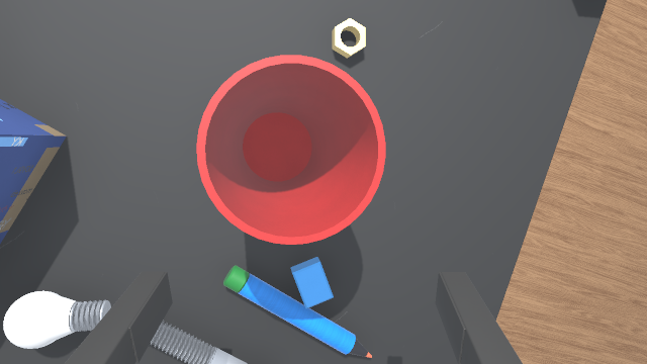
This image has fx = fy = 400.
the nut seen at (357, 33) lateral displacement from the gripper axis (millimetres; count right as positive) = 26
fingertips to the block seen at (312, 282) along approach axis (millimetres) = 97
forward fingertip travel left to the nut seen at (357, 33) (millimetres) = 151
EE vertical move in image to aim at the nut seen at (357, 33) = up
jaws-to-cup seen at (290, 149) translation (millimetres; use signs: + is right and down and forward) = (-15, -13, 126)
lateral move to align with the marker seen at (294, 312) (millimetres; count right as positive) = -13
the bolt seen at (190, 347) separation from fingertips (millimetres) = 139
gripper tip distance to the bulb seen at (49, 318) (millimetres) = 166
